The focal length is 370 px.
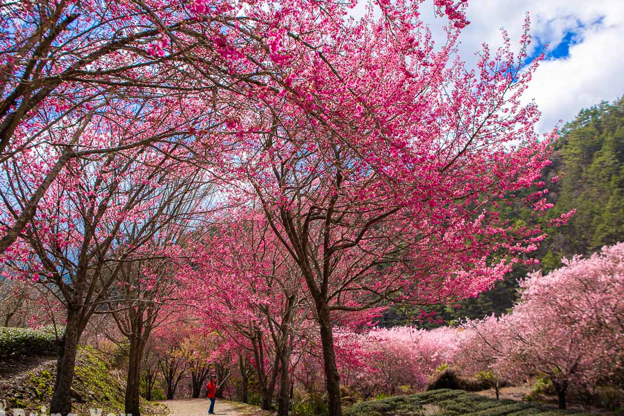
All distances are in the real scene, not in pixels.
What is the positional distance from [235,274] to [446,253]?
603 centimetres

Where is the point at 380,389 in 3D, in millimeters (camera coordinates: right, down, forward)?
(3745, 9975, 19792)

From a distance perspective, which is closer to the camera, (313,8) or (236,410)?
(313,8)

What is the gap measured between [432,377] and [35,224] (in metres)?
18.6

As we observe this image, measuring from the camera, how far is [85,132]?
805cm

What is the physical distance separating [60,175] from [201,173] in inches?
133

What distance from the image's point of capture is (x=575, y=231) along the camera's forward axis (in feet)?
151

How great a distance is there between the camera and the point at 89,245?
8337 millimetres

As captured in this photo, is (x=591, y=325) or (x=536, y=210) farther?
(x=591, y=325)

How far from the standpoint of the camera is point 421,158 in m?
6.19

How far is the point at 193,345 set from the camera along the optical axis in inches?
969

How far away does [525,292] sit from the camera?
14.8m

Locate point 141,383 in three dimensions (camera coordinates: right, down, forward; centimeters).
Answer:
(-1192, 1231, 2575)

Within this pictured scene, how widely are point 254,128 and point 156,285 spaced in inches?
288

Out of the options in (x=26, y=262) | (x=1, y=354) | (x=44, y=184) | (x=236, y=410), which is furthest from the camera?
(x=236, y=410)

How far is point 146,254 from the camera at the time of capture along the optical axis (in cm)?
917

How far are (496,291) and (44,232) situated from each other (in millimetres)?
50792

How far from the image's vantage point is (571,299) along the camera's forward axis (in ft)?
41.6

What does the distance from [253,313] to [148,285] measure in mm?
3556

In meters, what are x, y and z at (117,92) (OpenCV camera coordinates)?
(-2.01, -1.20, 3.91)

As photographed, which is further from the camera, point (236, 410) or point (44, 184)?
point (236, 410)

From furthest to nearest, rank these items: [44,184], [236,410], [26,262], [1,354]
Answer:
[236,410]
[1,354]
[26,262]
[44,184]

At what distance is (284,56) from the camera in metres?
2.97
